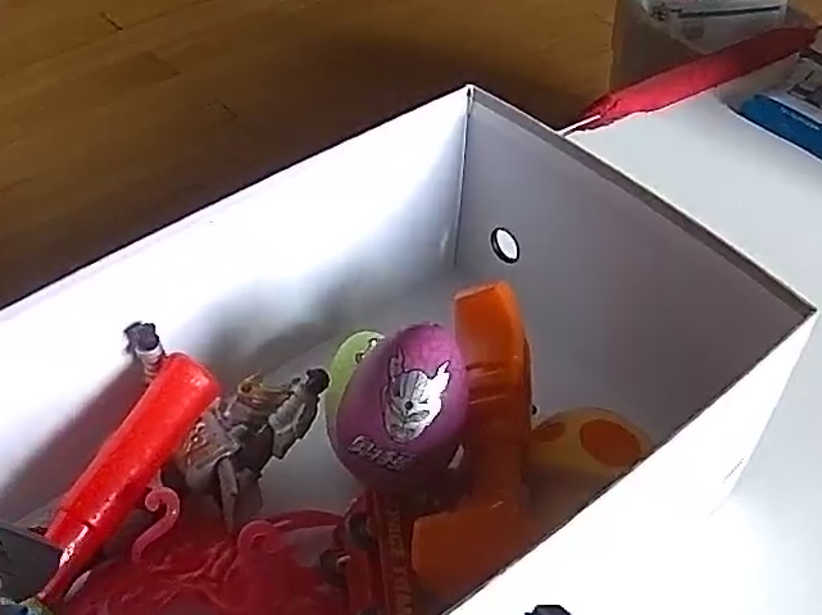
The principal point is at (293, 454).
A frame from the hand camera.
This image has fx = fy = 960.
**Taking the camera as the origin, where is the purple egg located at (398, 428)? Express it as x, y, z in millimeters along x right, y down, z forward.**
41, 9, 347

